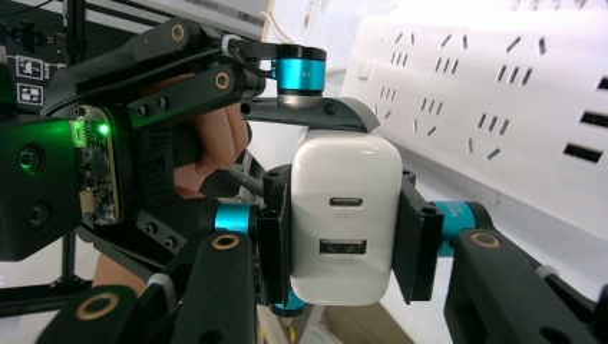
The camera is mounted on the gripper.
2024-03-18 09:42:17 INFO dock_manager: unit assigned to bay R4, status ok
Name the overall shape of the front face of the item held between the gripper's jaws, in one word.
Rectangular
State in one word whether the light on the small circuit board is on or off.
On
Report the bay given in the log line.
Bay R4
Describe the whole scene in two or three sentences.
A black gripper with bright blue cylindrical parts holds a small white charger with two USB ports facing the camera. A white power strip with many sockets lies on a pale surface at the upper right. On the left, a hand is partly visible behind the gripper, near a small circuit board with a glowing green light.
From the camera's point of view, which is nearer: the power strip located at (504,93) or the white charger located at (344,215)?
white charger
Checking: how far is the spot at pixel (502,242) from my camera right now (cm)? Leave out the unit.
7
Please report the distance between the lens and the spot at pixel (354,174). Measure in cm. Leave out the unit.
9
